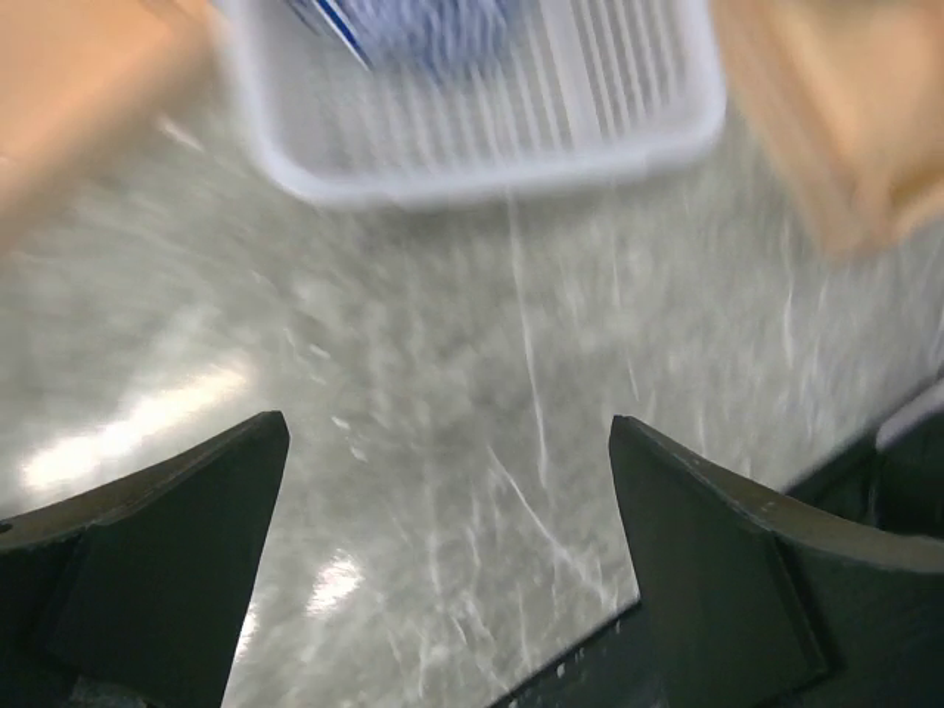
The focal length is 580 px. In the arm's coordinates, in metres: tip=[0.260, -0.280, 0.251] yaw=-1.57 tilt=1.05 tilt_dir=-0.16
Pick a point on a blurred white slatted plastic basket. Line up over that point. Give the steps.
Blurred white slatted plastic basket: pixel (487, 168)
Going straight down, the gripper lands at: (367, 436)
Offset right in the image ≈ 0.045 m
Offset up in the image ≈ 0.134 m
Image right, in the arm's axes = (cos(yaw), sin(yaw)) = (cos(-1.57), sin(-1.57)) = (0.001, -1.000)
Image up, in the arm's axes = (-sin(yaw), cos(yaw)) = (1.000, 0.001)
Move = offset right × image right + offset up × image up = 0.045 × (0.001, -1.000) + 0.134 × (1.000, 0.001) = (0.134, -0.045) m
Goal = tip + move = (0.260, -0.280) + (0.134, -0.045) = (0.394, -0.325) m
Length of the move = √(0.134² + (-0.045)²) = 0.141 m
Lined up before moving (within 0.02 m)? 0.141 ≥ 0.02, so no
